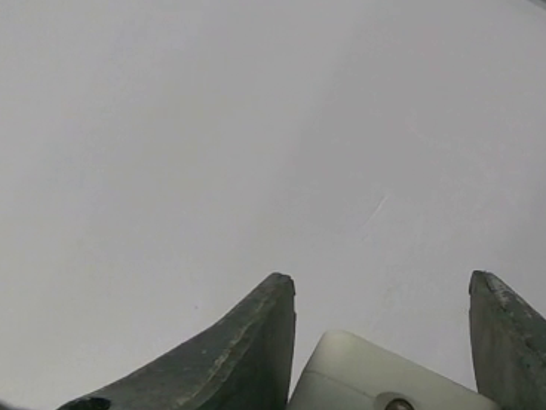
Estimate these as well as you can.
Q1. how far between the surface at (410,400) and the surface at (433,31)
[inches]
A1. About 26.2 in

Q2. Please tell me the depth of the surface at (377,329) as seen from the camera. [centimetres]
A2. About 64.1 cm

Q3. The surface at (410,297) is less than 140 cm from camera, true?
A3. Yep

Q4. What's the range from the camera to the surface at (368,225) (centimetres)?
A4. About 66.2 cm

